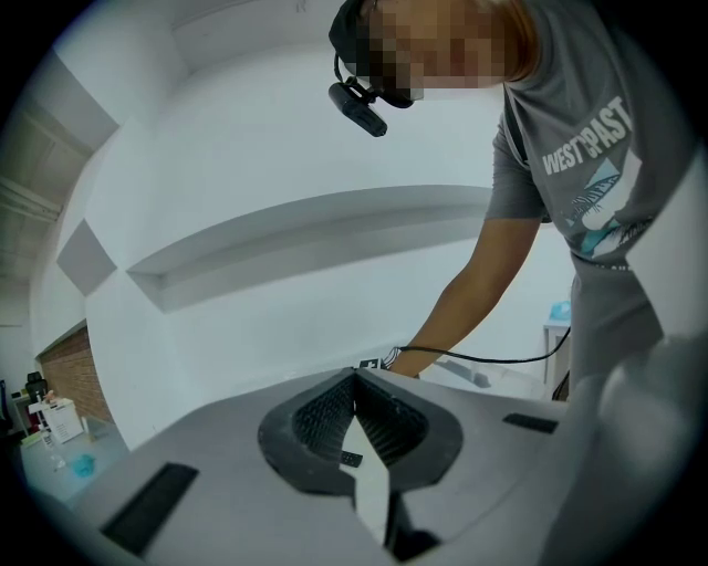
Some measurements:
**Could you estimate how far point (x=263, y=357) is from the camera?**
49.6 centimetres

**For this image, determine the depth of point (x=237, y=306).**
48.9 centimetres

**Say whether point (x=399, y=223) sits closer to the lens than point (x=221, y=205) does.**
no

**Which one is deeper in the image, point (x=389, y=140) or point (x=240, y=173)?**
point (x=389, y=140)

